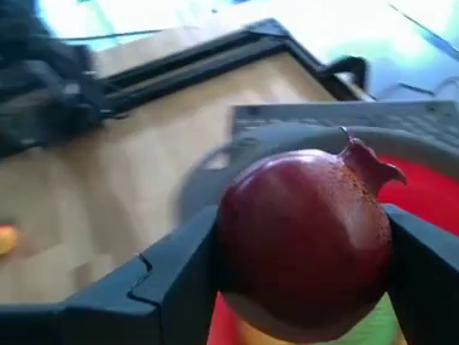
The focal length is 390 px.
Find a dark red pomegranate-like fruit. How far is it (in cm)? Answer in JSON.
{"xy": [303, 230], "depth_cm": 8.2}
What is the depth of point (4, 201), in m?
0.49
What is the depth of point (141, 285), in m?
0.06
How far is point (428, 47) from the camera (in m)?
2.01
